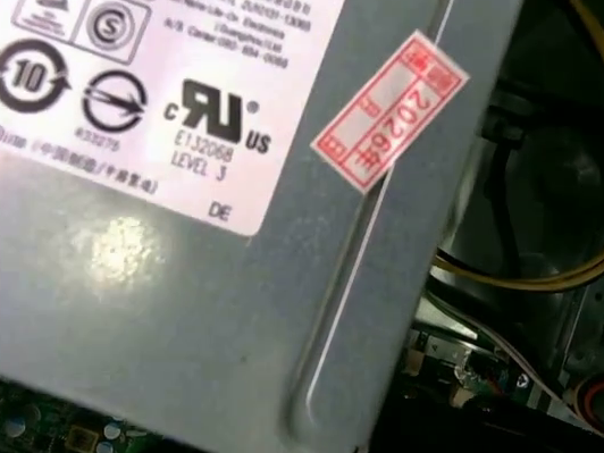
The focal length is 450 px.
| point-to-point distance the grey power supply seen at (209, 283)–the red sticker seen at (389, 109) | 2.3 centimeters |
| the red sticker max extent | 1.5 centimeters |
